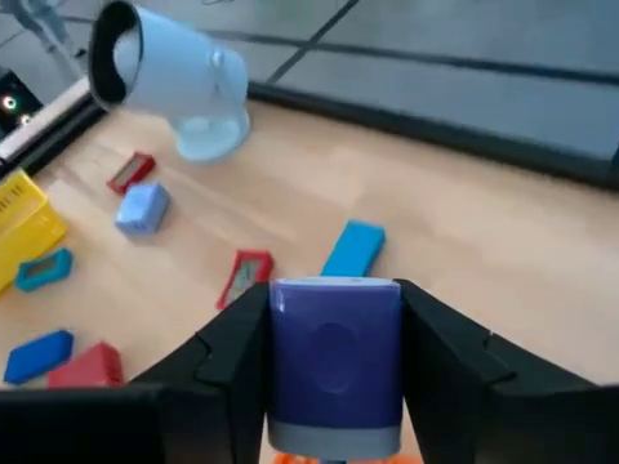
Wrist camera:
[INFO] the surface at x=530, y=317 to the surface at x=503, y=248 straight line: 61 mm
[INFO] estimated depth of the surface at x=56, y=259: 480 mm
[INFO] the surface at x=597, y=120 or the surface at x=530, y=317 in front: The surface at x=530, y=317
[INFO] the surface at x=597, y=120 to the surface at x=589, y=432 dist: 1760 mm
[INFO] distance between the surface at x=56, y=259 and the surface at x=107, y=219: 75 mm
